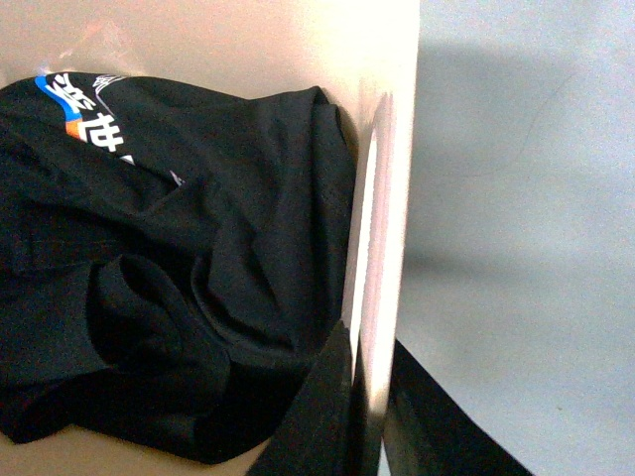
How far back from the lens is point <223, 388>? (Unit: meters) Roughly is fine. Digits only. 0.24
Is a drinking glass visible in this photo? No, there is none.
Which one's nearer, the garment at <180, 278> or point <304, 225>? point <304, 225>
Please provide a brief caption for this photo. Crumpled black printed cloth beside a gripper
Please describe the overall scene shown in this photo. A crumpled piece of black fabric with white, blue and orange printing lies on a pale pinkish-beige surface. The edge of that surface runs down the image, with a plain grey area to its right. Dark gripper parts reach in from the bottom of the frame.
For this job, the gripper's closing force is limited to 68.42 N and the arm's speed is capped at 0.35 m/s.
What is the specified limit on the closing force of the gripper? 68.42 N
